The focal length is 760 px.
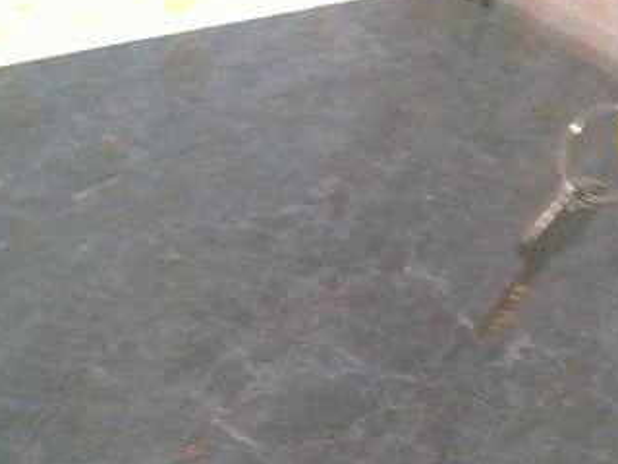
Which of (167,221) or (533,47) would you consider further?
(533,47)

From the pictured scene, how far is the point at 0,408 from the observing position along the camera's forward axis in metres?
0.307

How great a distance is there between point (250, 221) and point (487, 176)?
168mm

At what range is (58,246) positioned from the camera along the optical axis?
0.390 metres

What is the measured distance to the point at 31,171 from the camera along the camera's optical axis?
43.7 centimetres

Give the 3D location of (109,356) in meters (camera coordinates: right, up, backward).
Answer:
(-0.087, -0.055, -0.336)

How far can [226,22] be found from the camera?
2.074 feet

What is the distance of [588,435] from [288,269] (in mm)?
169

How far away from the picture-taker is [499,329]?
38.1 cm

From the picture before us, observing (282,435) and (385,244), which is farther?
(385,244)

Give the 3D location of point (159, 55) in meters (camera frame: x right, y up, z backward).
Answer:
(-0.106, 0.125, -0.571)

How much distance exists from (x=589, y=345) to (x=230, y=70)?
0.324m

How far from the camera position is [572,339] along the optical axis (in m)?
0.383

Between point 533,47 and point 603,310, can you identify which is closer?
point 603,310

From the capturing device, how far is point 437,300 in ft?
1.291

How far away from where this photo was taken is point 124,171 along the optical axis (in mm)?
449

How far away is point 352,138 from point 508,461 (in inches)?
10.34

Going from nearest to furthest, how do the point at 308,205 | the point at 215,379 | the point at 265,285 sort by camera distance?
1. the point at 215,379
2. the point at 265,285
3. the point at 308,205

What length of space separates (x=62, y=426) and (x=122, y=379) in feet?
0.107

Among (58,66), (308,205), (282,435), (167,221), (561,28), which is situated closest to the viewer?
(282,435)

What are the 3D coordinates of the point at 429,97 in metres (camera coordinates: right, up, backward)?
(0.092, 0.100, -0.579)

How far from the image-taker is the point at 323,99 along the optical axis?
21.73 inches

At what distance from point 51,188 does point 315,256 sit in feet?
0.487
